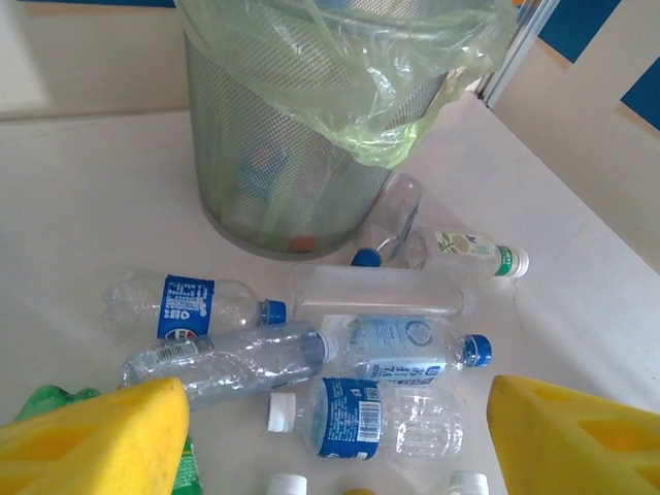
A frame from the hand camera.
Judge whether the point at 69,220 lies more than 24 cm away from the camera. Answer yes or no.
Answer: Yes.
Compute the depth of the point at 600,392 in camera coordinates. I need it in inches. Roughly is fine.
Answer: 18 in.
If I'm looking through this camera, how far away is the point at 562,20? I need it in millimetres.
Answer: 740 mm.
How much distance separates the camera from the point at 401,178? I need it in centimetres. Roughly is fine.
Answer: 52 cm.
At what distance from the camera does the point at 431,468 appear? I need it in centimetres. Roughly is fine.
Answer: 36 cm.
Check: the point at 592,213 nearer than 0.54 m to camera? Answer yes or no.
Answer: No.
